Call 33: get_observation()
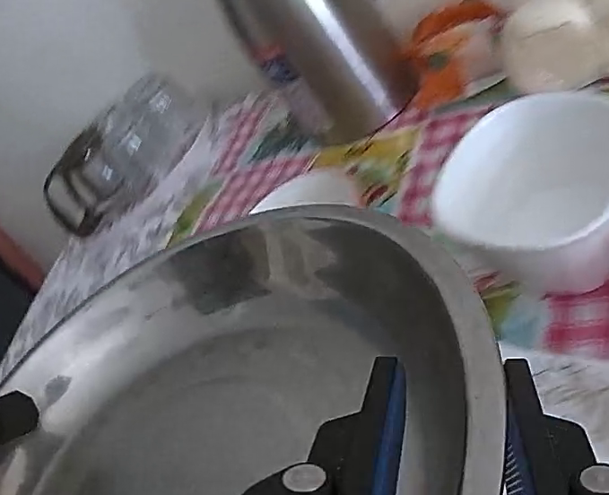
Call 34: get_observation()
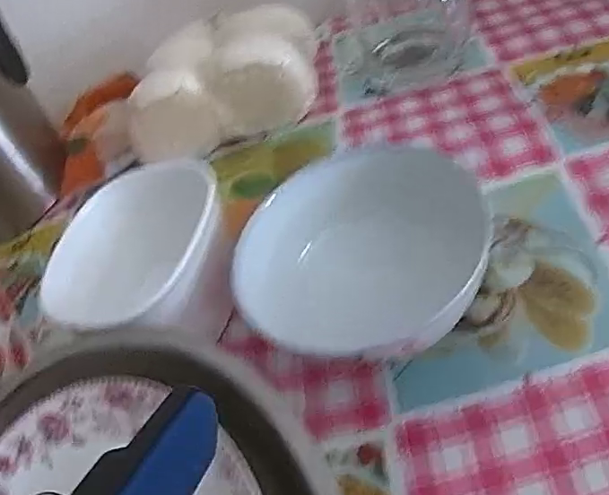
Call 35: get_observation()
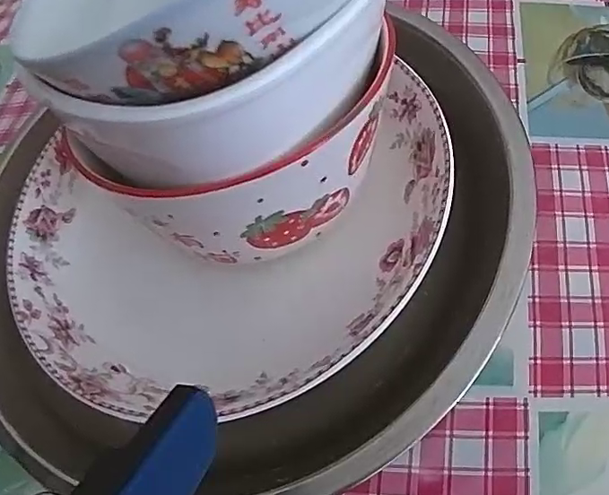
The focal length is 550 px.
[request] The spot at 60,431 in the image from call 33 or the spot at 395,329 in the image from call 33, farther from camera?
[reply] The spot at 60,431 in the image from call 33
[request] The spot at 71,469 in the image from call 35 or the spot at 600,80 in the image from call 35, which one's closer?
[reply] The spot at 71,469 in the image from call 35
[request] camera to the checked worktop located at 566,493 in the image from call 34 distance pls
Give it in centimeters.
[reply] 17.9cm
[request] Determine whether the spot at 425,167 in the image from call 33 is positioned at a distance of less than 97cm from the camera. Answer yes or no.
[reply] Yes
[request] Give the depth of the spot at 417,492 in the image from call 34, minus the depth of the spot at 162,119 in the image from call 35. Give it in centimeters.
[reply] 8.8cm
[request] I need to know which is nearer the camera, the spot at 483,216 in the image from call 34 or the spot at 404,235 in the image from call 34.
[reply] The spot at 483,216 in the image from call 34
